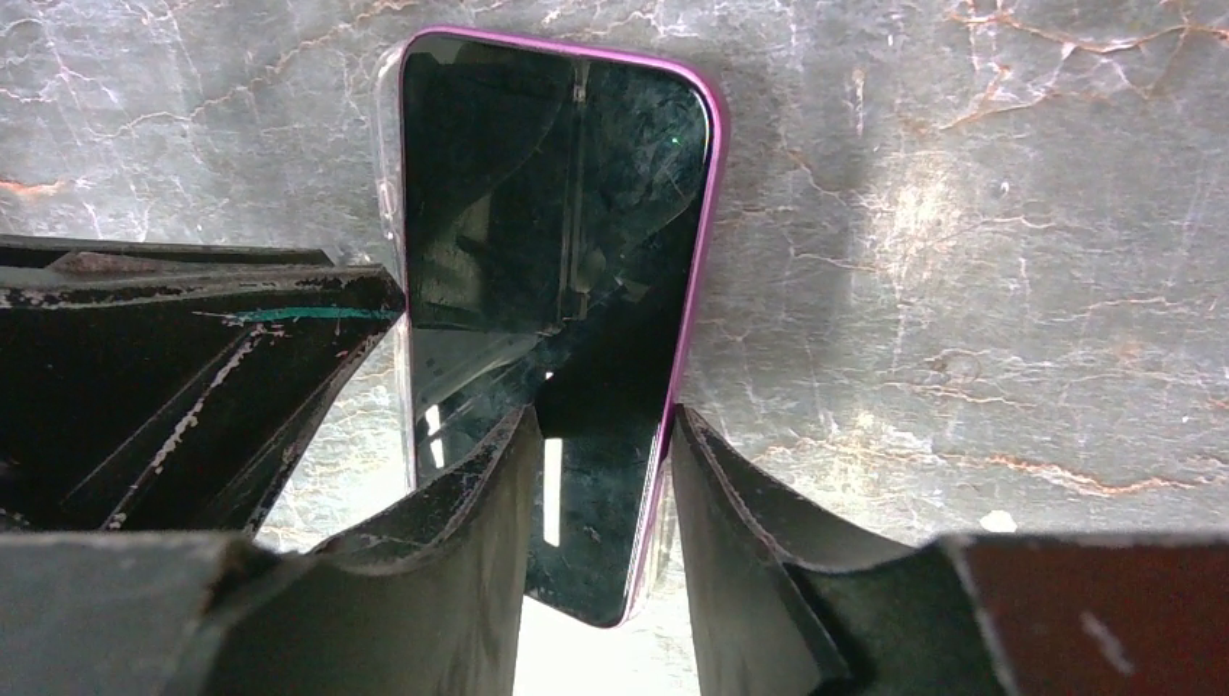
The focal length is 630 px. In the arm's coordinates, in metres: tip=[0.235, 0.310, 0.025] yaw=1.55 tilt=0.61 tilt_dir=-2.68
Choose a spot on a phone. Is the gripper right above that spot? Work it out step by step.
Phone: at (551, 216)
Going straight down, the gripper lands at: (603, 423)
Gap right in the picture: about -0.011 m
Gap up in the picture: about 0.049 m
Picture right, in the arm's axes = (cos(yaw), sin(yaw)) = (cos(1.55), sin(1.55)) = (0.021, 1.000)
Picture up, in the arm's axes = (-sin(yaw), cos(yaw)) = (-1.000, 0.021)
Move = gap right * picture right + gap up * picture up = -0.011 * (0.021, 1.000) + 0.049 * (-1.000, 0.021) = (-0.049, -0.010) m
New position = tip + move = (0.235, 0.310) + (-0.049, -0.010) = (0.186, 0.300) m
Distance to move = sqrt((-0.049)^2 + (-0.010)^2) = 0.050 m
Lined up (within 0.02 m)? 0.050 >= 0.02, so no
